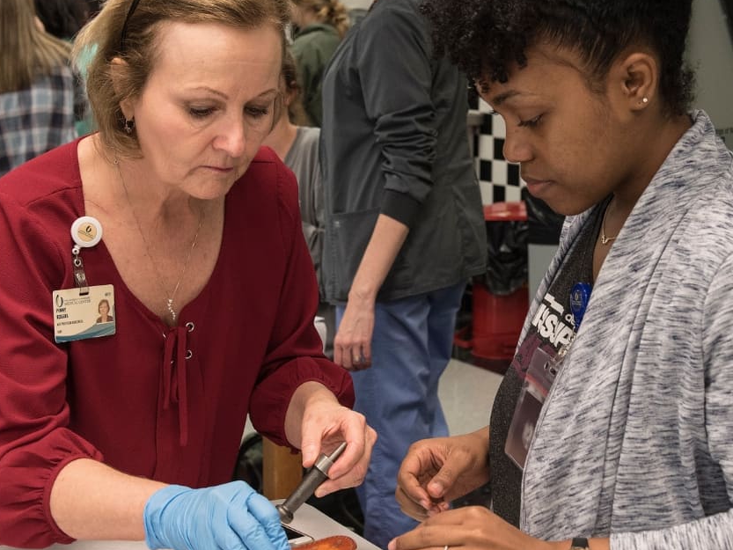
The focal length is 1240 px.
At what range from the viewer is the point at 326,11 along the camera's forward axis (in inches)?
168

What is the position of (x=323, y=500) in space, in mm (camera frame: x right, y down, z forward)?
(-123, 650, 3571)

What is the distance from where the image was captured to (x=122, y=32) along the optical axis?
148 cm

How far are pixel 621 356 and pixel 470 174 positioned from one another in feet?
6.64

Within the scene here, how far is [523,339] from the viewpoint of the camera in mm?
1505

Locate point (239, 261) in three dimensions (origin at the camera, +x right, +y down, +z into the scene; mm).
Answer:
(-171, -18, 1687)

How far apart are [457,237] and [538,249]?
55.2 inches

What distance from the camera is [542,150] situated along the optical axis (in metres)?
1.30

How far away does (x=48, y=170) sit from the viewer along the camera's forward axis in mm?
1557

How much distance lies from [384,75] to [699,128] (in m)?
1.68

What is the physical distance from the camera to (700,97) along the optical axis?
95.9 inches

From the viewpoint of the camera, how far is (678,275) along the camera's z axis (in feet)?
3.80

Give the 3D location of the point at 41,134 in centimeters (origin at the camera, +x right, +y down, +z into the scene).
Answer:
(-108, -47, 418)

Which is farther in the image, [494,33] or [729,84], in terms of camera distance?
[729,84]

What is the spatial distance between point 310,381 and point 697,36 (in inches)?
46.0

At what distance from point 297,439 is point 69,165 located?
1.56ft

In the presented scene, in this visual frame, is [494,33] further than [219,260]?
No

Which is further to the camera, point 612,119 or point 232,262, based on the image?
point 232,262

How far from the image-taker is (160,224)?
161 cm

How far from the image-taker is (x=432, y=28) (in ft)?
4.73

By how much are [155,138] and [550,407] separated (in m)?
0.56

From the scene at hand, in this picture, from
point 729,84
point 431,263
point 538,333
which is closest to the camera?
point 538,333

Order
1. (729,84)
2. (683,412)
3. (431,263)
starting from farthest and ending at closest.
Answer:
1. (431,263)
2. (729,84)
3. (683,412)
